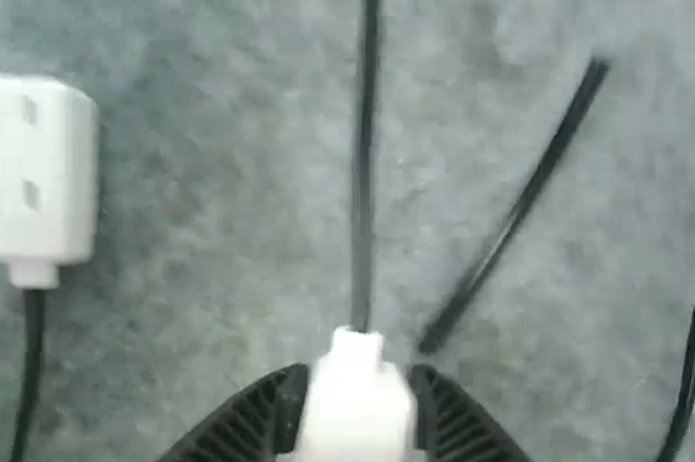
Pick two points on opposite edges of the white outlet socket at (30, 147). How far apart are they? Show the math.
Real span ≈ 4.9 cm
Opposite edges: (30, 75), (30, 260)
Span in pixels = 260 − 75 = 185 px
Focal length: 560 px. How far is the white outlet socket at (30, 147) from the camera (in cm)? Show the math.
Depth = focal length × real span ÷ span in pixels = 560 × 4.9 ÷ 185 = 14.8 cm
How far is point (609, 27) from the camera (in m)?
0.175
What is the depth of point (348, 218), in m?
0.174
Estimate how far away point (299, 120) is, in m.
0.171
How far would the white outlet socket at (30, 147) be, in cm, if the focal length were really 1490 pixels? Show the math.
Depth = focal length × real span ÷ span in pixels = 1490 × 4.9 ÷ 185 = 39.5 cm
